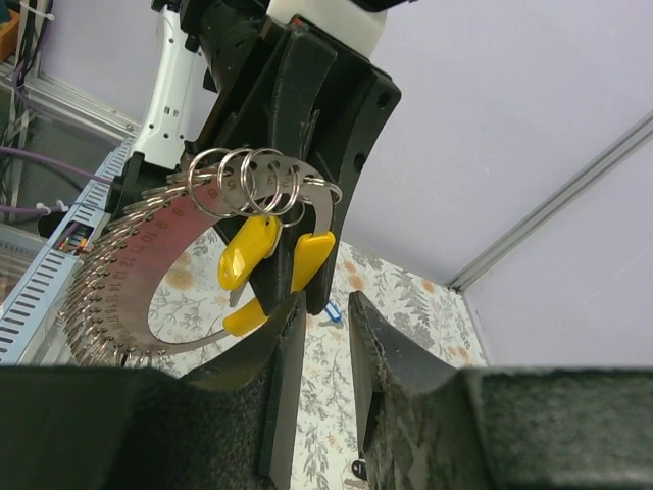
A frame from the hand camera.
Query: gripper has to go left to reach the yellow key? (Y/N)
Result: Y
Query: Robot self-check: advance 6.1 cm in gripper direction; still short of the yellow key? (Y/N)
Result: N
